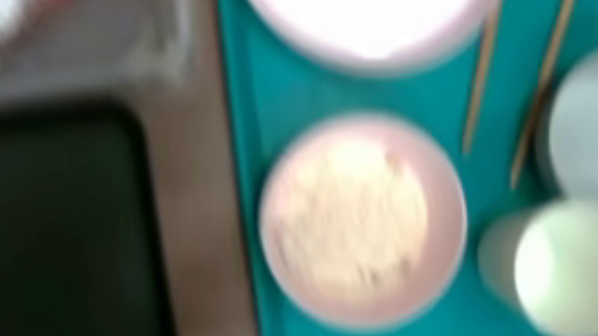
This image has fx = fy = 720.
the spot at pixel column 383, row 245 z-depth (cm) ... 44.8
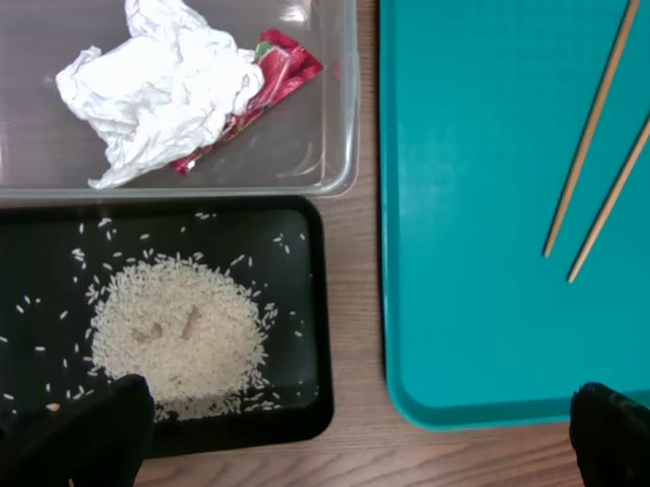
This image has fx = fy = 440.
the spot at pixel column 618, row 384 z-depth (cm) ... 38.2
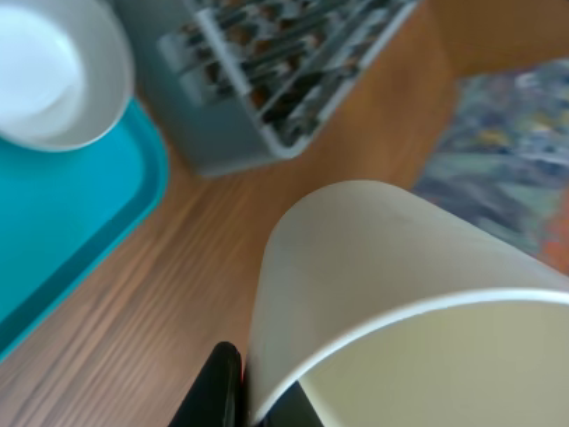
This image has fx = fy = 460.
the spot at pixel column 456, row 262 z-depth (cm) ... 7.4
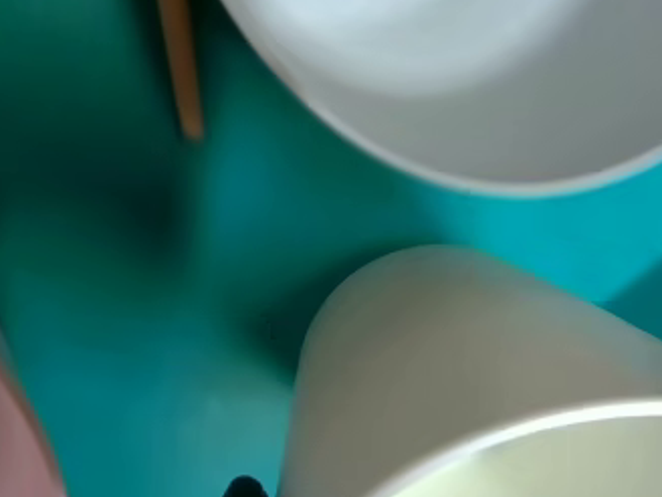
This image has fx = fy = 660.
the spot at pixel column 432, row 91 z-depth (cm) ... 13.4
